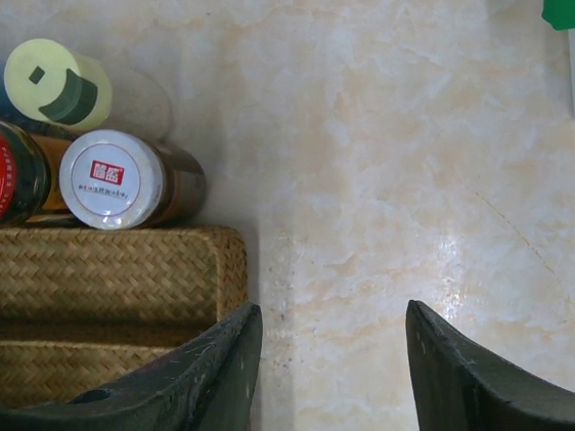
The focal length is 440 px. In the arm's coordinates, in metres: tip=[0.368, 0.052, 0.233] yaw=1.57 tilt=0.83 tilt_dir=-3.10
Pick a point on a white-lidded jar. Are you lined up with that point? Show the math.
White-lidded jar: at (132, 181)
Spot straight below the gripper: (350, 262)
Offset right in the picture ≈ -0.131 m
Offset up in the picture ≈ 0.056 m
Picture right, in the arm's axes = (cos(yaw), sin(yaw)) = (cos(1.57), sin(1.57)) = (0.001, 1.000)
Picture up, in the arm's axes = (-sin(yaw), cos(yaw)) = (-1.000, 0.001)
Move = offset right · picture right + offset up · picture up = -0.131 · (0.001, 1.000) + 0.056 · (-1.000, 0.001) = (-0.056, -0.131) m
New position = tip + move = (0.368, 0.052) + (-0.056, -0.131) = (0.312, -0.079) m
Distance to move = √((-0.056)² + (-0.131)²) = 0.142 m
Lined up (within 0.02 m)? 0.142 ≥ 0.02, so no
